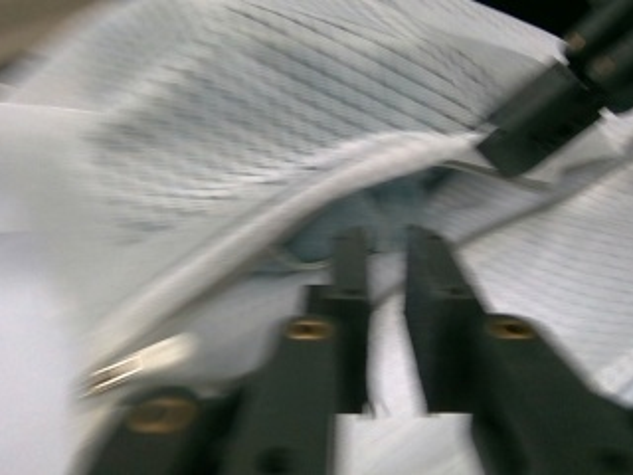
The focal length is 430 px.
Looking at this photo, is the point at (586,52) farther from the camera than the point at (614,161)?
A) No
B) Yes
A
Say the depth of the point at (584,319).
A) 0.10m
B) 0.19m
B
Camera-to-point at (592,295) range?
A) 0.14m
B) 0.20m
B
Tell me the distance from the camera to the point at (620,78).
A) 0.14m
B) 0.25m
A
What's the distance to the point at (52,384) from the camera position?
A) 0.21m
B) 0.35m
A
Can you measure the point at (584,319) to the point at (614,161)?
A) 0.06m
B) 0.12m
B
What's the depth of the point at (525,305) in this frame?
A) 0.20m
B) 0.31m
A
